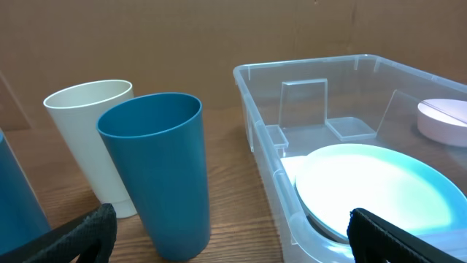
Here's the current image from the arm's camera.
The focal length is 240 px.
Is the dark cup seen at x=151, y=123 at a distance of less than 20 inches from the tips of the gripper fingers? Yes or no?
Yes.
Identify whether the container seen at x=322, y=102 is left or right of the gripper in the image.
right
The container seen at x=322, y=102: still ahead of the fingertips after they advance 30 inches in the direction they face? Yes or no?
No.
